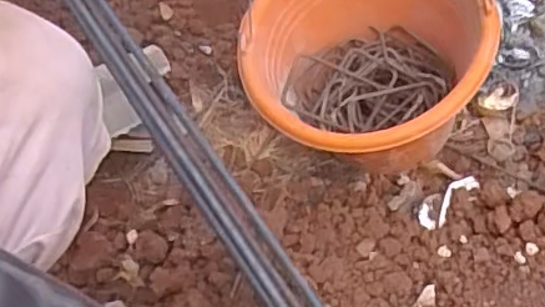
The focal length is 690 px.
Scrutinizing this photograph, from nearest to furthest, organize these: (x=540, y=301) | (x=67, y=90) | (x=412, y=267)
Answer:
(x=67, y=90)
(x=540, y=301)
(x=412, y=267)

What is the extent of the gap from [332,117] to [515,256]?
0.23 meters

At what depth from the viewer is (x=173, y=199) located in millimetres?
779

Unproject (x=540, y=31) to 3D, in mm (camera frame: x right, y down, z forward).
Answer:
(335, -152, 831)

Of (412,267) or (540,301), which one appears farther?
(412,267)

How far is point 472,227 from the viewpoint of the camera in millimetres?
694

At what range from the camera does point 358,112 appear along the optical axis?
2.454ft

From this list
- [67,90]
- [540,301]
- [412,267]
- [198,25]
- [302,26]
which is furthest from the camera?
[198,25]

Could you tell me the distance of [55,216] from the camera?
0.43 m

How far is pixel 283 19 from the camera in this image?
730mm

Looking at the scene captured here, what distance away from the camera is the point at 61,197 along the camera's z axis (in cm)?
42.8

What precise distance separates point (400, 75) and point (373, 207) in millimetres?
141

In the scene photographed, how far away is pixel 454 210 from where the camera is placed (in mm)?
712

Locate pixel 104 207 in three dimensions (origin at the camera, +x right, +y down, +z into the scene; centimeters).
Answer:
(-17.9, 5.8, 78.6)

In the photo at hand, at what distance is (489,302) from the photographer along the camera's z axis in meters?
0.62

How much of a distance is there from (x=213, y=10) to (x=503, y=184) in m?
0.42

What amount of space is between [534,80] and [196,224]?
1.391ft

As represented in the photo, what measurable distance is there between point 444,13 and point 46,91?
0.46 metres

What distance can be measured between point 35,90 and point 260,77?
300 mm

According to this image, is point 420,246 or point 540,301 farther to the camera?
point 420,246

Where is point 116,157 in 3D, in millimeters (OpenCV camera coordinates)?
(-176, 4, 826)

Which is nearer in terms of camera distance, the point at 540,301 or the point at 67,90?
the point at 67,90

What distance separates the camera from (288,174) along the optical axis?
2.575 ft
